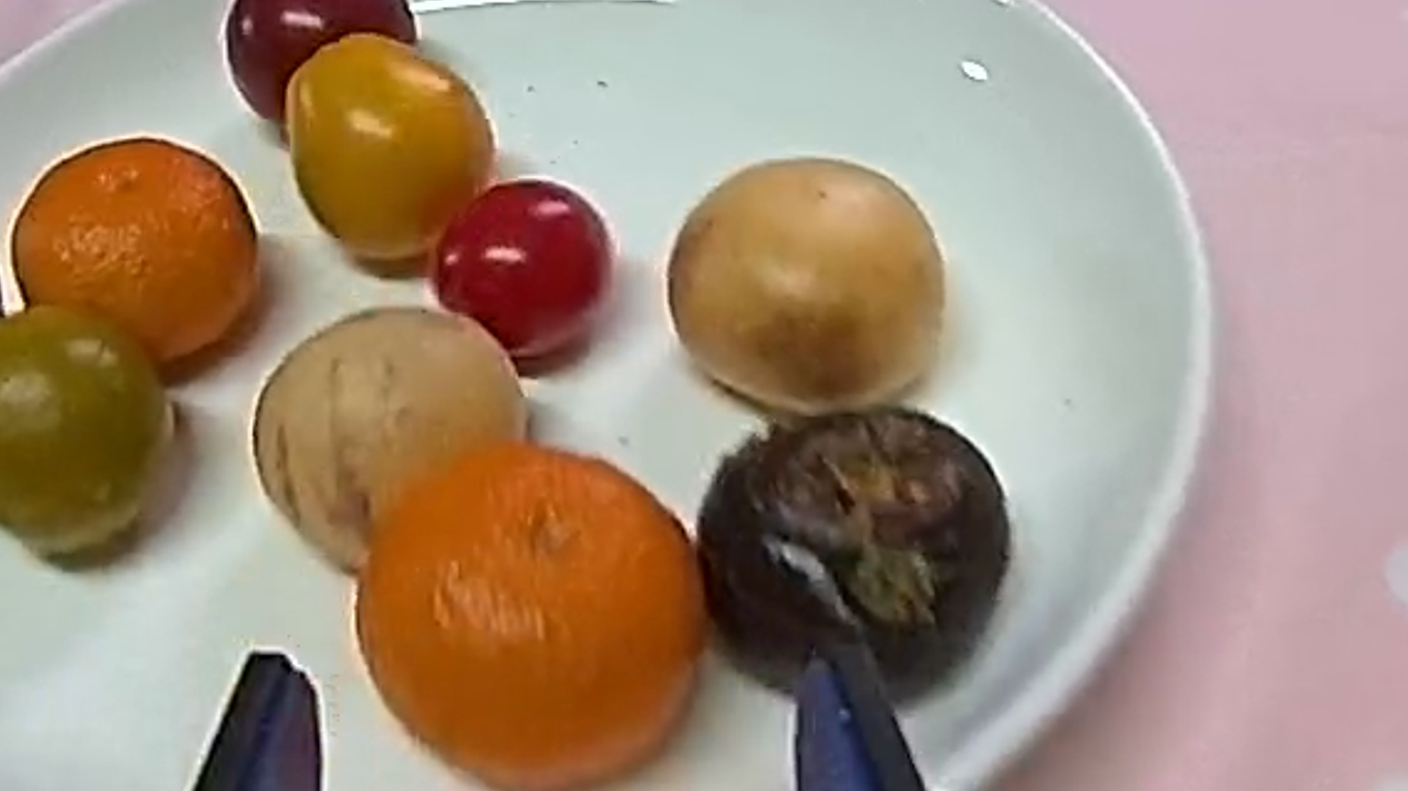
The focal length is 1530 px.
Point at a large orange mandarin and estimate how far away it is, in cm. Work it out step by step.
Position in the image: (531, 611)
Opposite edges: (357, 574), (702, 666)
Size in pixels = sqrt((702 - 357)**2 + (666 - 574)**2) = 357 px
Physical size ~ 4.7 cm
Distance = focal length * physical size / size in pixels = 1530 * 4.7 / 357 = 20.1 cm
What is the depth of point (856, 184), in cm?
24.3
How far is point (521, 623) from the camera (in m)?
0.188
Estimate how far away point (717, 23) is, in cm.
32.1
